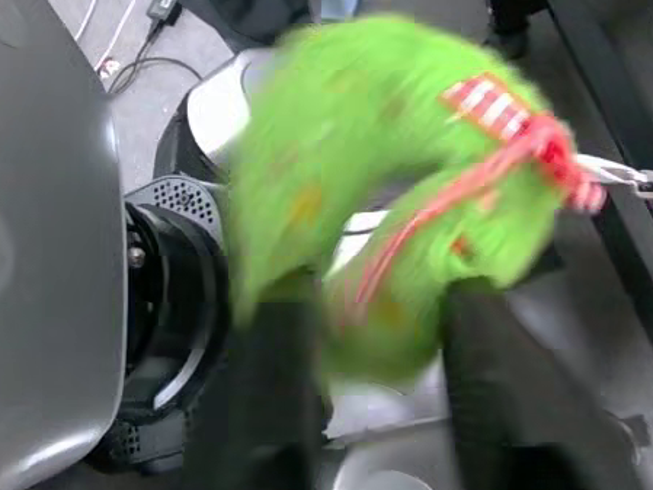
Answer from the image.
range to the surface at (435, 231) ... 9.2 cm
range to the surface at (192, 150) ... 32.7 cm
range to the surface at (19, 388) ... 12.7 cm
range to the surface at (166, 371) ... 21.9 cm
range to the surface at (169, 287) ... 20.6 cm
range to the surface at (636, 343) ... 72.7 cm
